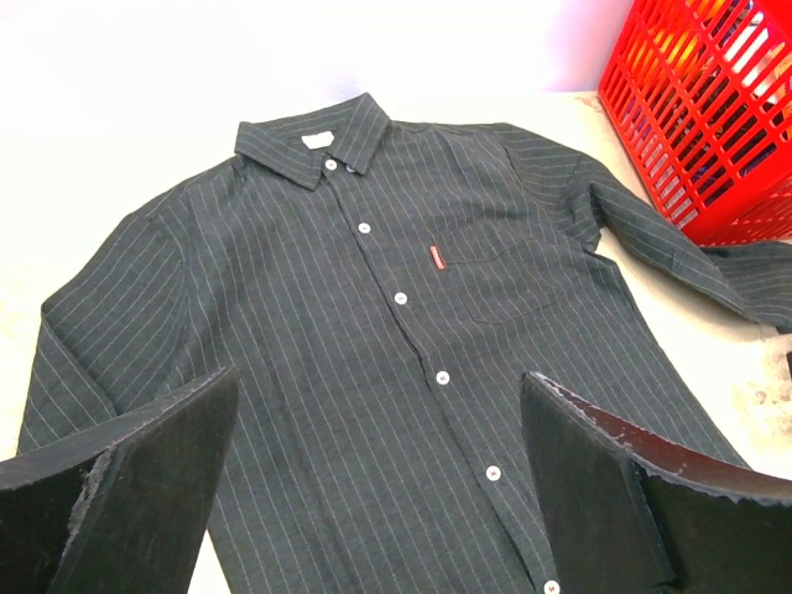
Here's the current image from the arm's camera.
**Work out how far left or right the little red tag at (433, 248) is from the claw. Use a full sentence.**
The side offset from the fingertips to the little red tag at (433, 248) works out to 4.0 centimeters right.

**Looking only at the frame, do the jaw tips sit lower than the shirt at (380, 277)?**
Yes.

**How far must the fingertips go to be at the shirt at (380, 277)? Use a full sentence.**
From the fingertips, the distance to the shirt at (380, 277) comes to 31.6 centimeters.

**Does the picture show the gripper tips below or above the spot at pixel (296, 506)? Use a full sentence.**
In the picture, the gripper tips are above the spot at pixel (296, 506).

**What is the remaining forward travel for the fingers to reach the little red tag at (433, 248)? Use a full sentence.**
Projected onto the approach axis, the distance from the fingertips to the little red tag at (433, 248) comes to 28.1 centimeters.

